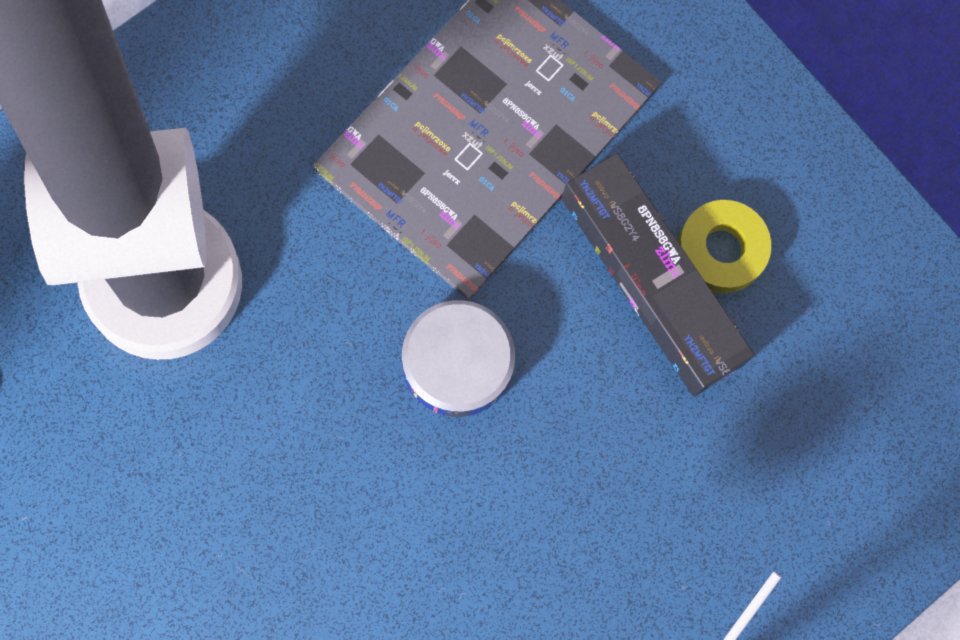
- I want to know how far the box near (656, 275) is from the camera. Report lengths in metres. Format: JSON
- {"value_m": 1.180}
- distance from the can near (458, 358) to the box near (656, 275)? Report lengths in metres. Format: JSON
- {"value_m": 0.163}
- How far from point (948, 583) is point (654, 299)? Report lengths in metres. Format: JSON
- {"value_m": 0.309}
